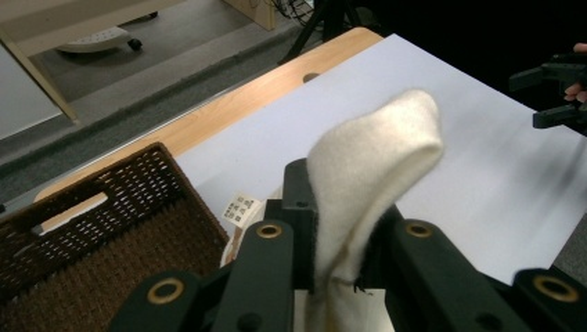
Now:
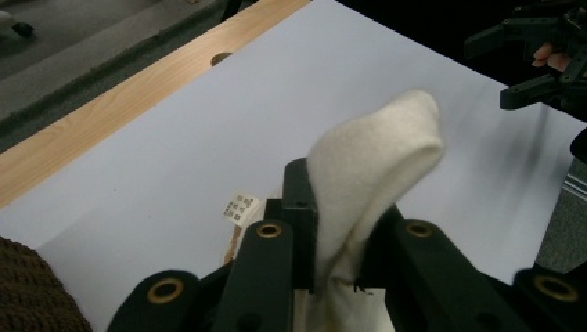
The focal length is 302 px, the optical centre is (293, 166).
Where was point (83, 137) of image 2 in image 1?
[211, 124]
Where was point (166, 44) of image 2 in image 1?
[243, 64]
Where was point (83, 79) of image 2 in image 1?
[175, 86]
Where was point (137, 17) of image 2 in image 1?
[222, 39]
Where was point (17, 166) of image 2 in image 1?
[169, 138]
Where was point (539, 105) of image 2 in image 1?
[579, 137]
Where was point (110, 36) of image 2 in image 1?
[198, 53]
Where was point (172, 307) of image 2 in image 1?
on the gripper
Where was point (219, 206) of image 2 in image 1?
hidden
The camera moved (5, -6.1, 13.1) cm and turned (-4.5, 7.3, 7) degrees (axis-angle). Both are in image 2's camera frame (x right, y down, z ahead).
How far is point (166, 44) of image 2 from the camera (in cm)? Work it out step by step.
Match in image 1: (243, 64)
Lens distortion: small
With the camera's turn undone = (243, 64) rotated by (4.5, -7.3, -7) degrees = (186, 43)
Parallax in x = 186 - 166 = 20 px
Pixels from centre = 186 - 293 = -107 px
Depth = (focal length × move right - pixels from centre × move ahead) / parallax = (302 × 5 - (-107) × 13.1) / 20 = (1510 - (-1401.7)) / 20 = 2911.7 / 20 = 145.6 cm
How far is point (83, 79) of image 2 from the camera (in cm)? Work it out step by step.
Match in image 1: (175, 86)
Lens distortion: small
With the camera's turn undone = (175, 86) rotated by (4.5, -7.3, -7) degrees = (113, 73)
Parallax in x = 113 - 83 = 30 px
Pixels from centre = 113 - 293 = -180 px
Depth = (focal length × move right - pixels from centre × move ahead) / parallax = (302 × 5 - (-180) × 13.1) / 30 = (1510 - (-2358)) / 30 = 3868 / 30 = 128.9 cm
